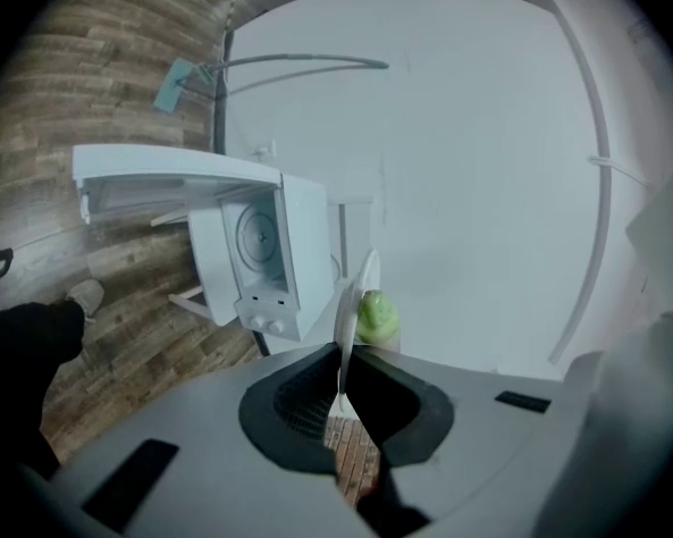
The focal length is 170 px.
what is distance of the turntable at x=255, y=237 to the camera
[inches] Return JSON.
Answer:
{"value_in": 21.7}
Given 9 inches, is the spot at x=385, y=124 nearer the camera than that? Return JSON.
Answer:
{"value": false}
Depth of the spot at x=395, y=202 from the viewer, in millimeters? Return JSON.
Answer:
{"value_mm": 603}
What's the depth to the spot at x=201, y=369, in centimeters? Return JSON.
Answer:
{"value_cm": 72.0}
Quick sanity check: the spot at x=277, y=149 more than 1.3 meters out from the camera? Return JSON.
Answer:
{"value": false}
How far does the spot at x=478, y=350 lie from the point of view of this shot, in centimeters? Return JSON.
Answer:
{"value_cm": 71.1}
